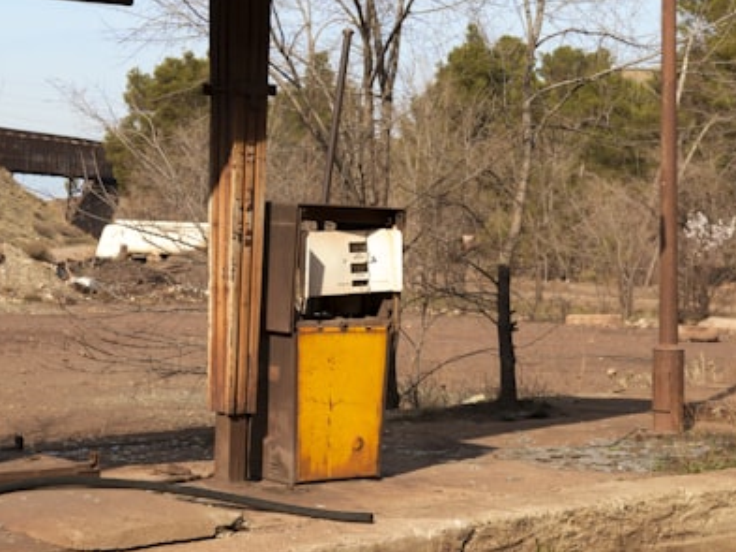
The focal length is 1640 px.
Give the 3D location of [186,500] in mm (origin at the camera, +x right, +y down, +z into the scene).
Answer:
(-868, 1073, 7797)

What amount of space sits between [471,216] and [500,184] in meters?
0.54

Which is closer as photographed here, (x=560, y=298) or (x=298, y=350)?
(x=298, y=350)

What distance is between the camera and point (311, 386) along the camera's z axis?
355 inches

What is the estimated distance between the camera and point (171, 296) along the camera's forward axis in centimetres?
2968

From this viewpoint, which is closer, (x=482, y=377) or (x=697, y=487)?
(x=697, y=487)

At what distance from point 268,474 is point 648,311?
2762cm

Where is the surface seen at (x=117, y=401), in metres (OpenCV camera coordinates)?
(-2.77, 1.38, 17.95)

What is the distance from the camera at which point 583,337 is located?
29446mm

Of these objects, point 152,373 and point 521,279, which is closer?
point 152,373

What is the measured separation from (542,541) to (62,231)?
54833 mm

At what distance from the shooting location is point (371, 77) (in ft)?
47.6

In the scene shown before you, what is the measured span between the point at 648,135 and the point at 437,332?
14.0m

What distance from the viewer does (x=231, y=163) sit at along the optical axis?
9042 mm

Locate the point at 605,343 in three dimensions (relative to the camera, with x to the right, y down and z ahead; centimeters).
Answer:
(402, 114, 2823)

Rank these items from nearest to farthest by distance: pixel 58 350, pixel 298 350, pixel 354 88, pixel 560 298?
1. pixel 298 350
2. pixel 354 88
3. pixel 58 350
4. pixel 560 298

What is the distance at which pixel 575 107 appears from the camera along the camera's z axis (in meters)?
40.2

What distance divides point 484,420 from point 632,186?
2989 cm

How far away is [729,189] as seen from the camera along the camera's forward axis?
129ft

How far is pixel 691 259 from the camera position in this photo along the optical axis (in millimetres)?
33971

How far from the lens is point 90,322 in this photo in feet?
101

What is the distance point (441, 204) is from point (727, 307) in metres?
22.8

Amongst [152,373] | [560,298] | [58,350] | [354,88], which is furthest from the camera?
[560,298]
